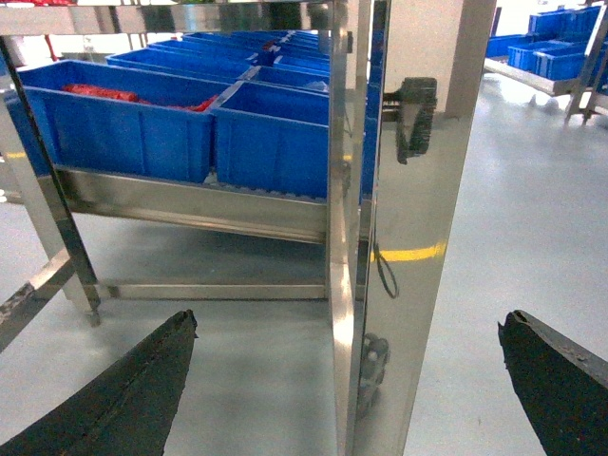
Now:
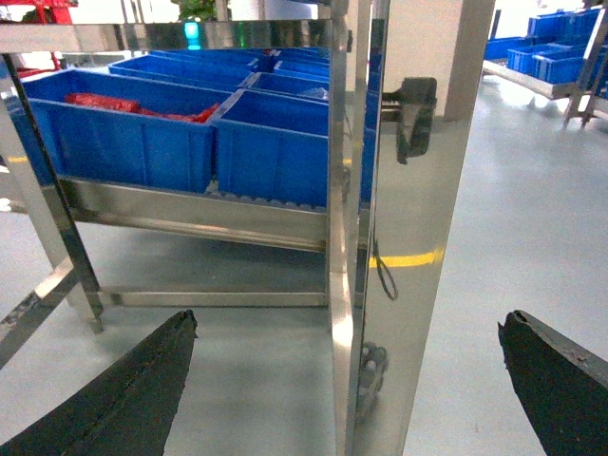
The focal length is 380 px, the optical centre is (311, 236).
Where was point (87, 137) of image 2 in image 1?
[84, 126]
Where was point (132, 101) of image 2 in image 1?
[130, 92]
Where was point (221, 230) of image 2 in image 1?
[220, 221]
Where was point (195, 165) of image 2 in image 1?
[194, 155]
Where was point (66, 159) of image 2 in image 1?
[63, 148]
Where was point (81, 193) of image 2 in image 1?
[77, 183]
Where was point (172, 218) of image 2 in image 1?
[170, 209]
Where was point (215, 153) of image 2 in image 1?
[214, 143]
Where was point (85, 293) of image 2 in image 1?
[81, 285]
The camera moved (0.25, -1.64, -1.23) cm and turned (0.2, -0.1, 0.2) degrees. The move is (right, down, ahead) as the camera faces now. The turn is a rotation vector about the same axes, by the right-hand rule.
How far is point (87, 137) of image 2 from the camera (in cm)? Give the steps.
In image 1: (84, 126)
Lens distortion: small
Corrected for the turn = (84, 126) rotated by (-0.2, 0.1, -0.2) degrees = (85, 128)
Shift in y = 128 − 137 = -9 px, too small to triangulate
Depth ≈ 82.1 cm
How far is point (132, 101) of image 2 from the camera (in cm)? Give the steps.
In image 1: (130, 92)
Lens distortion: small
Corrected for the turn = (130, 92) rotated by (-0.2, 0.1, -0.2) degrees = (131, 94)
Shift in y = 94 − 101 = -7 px, too small to triangulate
Depth ≈ 108.9 cm
